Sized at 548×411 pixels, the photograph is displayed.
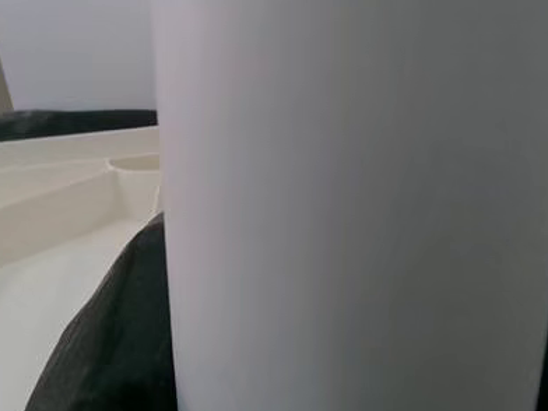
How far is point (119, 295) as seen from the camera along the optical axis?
67 mm

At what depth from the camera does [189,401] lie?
0.06m

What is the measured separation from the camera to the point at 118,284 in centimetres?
6.9

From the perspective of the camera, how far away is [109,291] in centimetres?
6.8

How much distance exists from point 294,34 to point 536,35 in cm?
2.1

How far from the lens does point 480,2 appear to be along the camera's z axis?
45mm

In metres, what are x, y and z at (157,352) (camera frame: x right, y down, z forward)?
(-0.012, 0.015, 0.061)

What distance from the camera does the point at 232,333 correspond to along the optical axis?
0.182 feet

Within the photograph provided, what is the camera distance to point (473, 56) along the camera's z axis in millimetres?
47

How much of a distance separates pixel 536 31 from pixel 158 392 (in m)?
0.05

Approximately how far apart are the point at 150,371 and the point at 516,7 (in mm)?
49

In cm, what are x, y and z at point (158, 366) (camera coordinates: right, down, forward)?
(-1.2, 1.7, 6.0)

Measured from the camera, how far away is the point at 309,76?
48 mm

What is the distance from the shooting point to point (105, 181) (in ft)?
1.06

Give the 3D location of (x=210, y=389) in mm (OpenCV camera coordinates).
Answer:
(-6, 18, 58)
